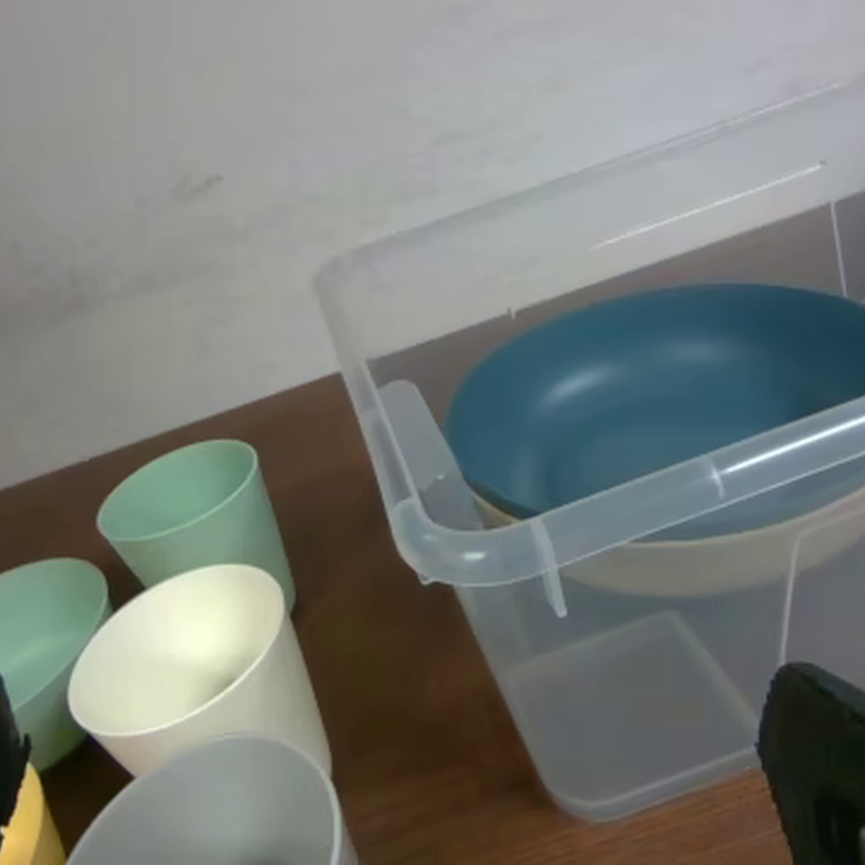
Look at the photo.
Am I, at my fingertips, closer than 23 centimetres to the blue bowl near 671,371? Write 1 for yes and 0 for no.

0

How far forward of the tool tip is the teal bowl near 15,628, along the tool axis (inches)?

Looks like 10.0 inches.

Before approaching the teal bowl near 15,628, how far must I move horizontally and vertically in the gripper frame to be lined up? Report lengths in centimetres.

It's 20.5 centimetres left and 20.3 centimetres down in the gripper's frame.

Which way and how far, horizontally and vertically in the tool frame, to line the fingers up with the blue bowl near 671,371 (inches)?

The alignment correction needed for the blue bowl near 671,371 in the end effector's frame is 5.8 inches right and 3.2 inches down.

